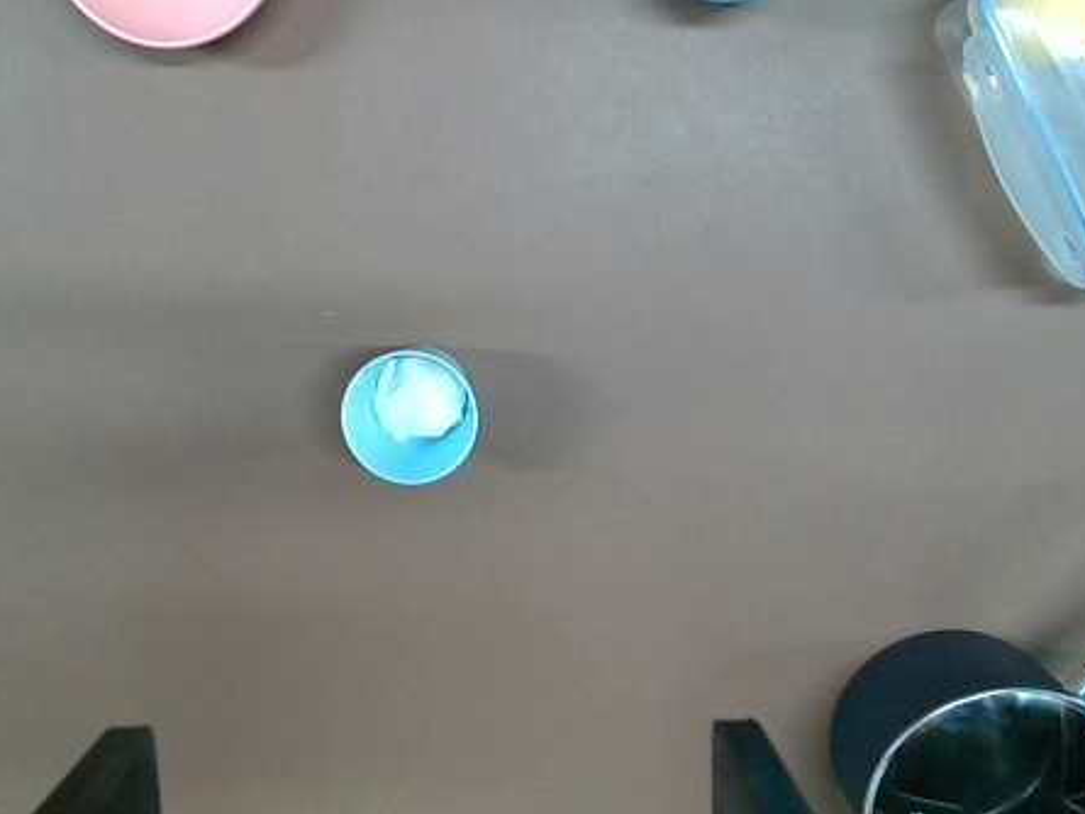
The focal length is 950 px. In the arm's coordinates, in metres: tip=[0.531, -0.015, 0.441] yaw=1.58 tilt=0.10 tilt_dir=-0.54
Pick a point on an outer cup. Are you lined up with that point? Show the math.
Outer cup: at (405, 461)
Going straight down, the gripper lands at: (514, 344)
Offset right in the image ≈ -0.066 m
Offset up in the image ≈ -0.065 m
Image right, in the arm's axes = (cos(yaw), sin(yaw)) = (cos(1.58), sin(1.58)) = (-0.009, 1.000)
Image up, in the arm's axes = (-sin(yaw), cos(yaw)) = (-1.000, -0.009)
Move = offset right × image right + offset up × image up = -0.066 × (-0.009, 1.000) + (-0.065) × (-1.000, -0.009) = (0.066, -0.065) m
Goal = tip + move = (0.531, -0.015) + (0.066, -0.065) = (0.597, -0.080) m
Length of the move = √(0.066² + (-0.065)²) = 0.093 m
Lined up (within 0.02 m)? 0.093 ≥ 0.02, so no
